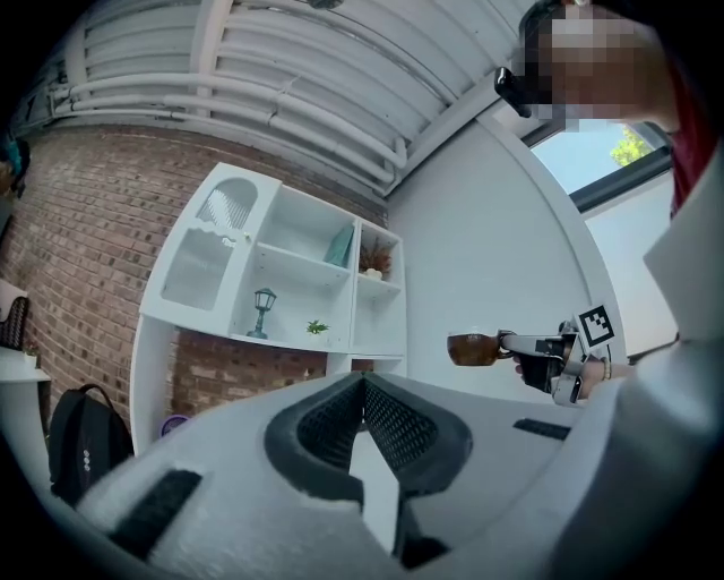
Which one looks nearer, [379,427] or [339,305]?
[379,427]

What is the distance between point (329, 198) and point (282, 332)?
1045 mm

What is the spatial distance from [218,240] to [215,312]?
9.35 inches

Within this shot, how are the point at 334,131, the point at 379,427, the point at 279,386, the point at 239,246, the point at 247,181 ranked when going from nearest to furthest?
the point at 379,427 < the point at 239,246 < the point at 247,181 < the point at 279,386 < the point at 334,131

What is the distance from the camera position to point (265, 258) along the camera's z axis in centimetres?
62.5

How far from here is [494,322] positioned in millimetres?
643

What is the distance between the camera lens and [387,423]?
0.254ft

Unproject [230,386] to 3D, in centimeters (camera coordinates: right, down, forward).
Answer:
(-58.7, 43.4, 57.8)

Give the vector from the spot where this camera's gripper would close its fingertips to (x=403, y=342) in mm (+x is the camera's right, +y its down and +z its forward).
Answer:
(179, 201, 657)

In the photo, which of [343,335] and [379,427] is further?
[343,335]

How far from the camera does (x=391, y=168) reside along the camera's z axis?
1.28 m

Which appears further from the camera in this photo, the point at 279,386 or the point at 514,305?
the point at 279,386

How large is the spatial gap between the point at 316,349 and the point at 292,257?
13.71 inches

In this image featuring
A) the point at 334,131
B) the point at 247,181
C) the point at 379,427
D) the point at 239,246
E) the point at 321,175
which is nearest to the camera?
the point at 379,427

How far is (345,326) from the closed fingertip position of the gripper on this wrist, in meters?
0.56

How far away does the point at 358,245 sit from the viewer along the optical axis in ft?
2.59

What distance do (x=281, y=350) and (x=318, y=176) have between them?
1.33 metres

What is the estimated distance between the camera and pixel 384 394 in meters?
0.08

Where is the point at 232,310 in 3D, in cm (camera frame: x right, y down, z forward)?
(-38.6, 6.7, 43.1)

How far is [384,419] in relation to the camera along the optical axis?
0.08 m

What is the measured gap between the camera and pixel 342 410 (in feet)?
0.27

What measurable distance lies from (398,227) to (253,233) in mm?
1150

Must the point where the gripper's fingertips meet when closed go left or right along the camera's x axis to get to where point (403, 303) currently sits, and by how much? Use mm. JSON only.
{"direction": "right", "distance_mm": 192}

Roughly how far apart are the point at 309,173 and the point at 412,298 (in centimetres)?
125.4

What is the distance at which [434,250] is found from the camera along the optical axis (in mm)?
1019

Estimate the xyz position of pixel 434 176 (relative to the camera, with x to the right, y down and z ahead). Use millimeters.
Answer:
(571, -896, 1160)

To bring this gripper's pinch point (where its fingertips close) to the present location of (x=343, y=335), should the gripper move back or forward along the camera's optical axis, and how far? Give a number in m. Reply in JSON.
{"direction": "forward", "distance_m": 0.545}
